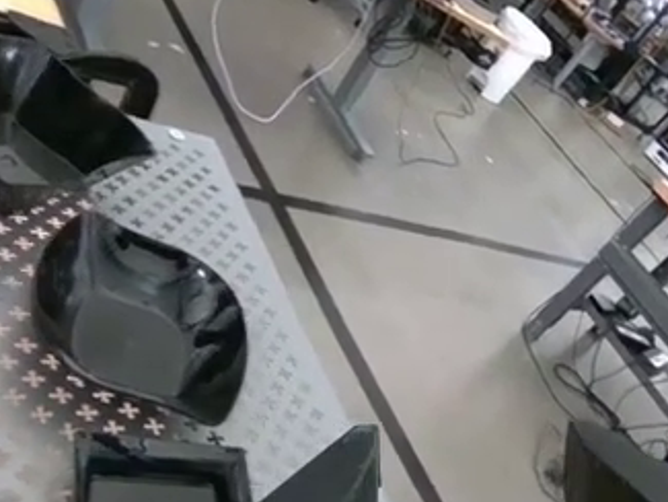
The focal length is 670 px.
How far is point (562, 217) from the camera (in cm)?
423.0
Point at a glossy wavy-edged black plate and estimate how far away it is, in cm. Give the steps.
Position in the image: (136, 309)
Opposite edges: (35, 269), (245, 365)
Span in pixels = sqrt((245 - 35)^2 + (365 - 269)^2) = 231 px
Real span ≈ 8.7 cm
Distance from the camera = focal length * real span / span in pixels = 670 * 8.7 / 231 = 25.2 cm
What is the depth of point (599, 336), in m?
3.10
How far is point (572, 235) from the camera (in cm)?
411.6
